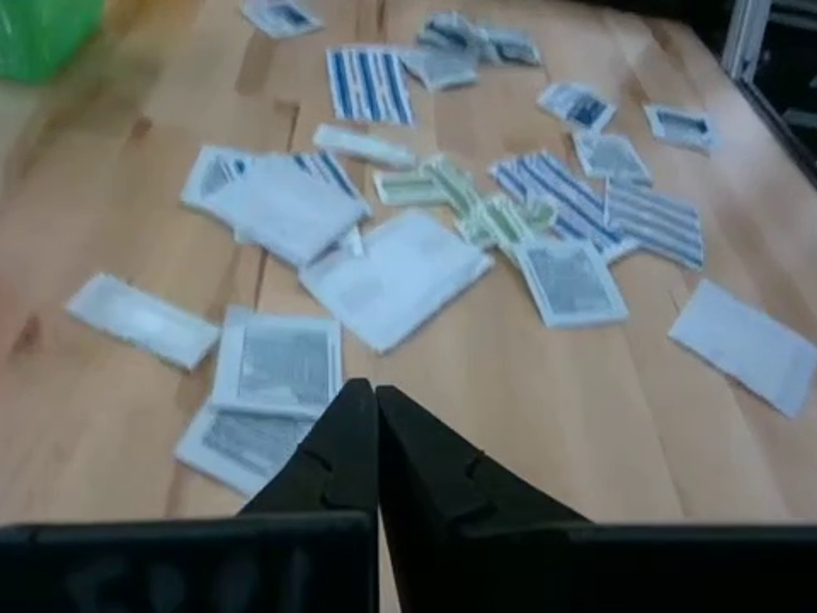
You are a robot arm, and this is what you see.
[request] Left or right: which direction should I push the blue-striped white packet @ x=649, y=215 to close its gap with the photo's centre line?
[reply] left
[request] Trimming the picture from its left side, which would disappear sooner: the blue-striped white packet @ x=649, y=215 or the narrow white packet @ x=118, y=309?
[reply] the narrow white packet
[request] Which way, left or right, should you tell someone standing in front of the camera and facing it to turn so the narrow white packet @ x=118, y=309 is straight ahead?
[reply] right
